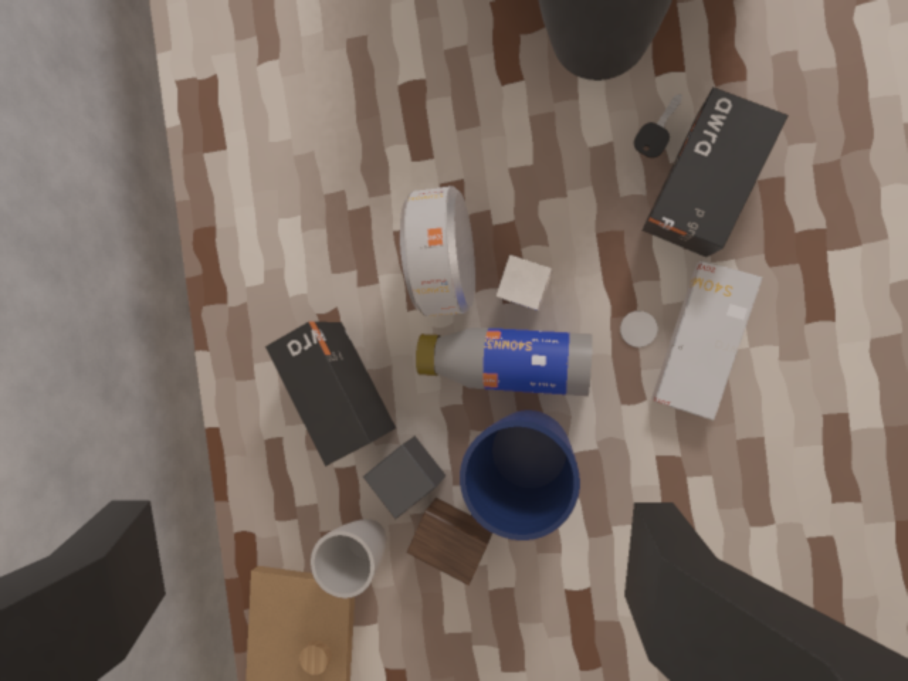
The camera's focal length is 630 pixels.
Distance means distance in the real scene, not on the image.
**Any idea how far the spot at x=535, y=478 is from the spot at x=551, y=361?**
98 mm.

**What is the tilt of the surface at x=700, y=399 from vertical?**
90°.

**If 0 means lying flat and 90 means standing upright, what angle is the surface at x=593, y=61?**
85°.

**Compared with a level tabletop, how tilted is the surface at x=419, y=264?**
16°.

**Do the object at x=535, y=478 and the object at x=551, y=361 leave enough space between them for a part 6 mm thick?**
Yep.

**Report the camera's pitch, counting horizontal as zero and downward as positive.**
79°.

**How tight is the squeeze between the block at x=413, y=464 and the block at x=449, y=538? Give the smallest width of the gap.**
8 mm.

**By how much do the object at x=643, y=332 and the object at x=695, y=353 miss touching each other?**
10 mm.

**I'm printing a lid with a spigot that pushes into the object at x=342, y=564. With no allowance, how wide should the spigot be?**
40 mm.

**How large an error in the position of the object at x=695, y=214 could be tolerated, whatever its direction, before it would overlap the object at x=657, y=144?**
9 mm.

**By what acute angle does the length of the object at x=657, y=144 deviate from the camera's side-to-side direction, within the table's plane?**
58°.

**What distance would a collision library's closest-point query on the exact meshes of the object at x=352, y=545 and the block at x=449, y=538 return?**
18 mm.

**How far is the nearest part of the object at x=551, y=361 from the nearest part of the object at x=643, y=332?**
22 mm.

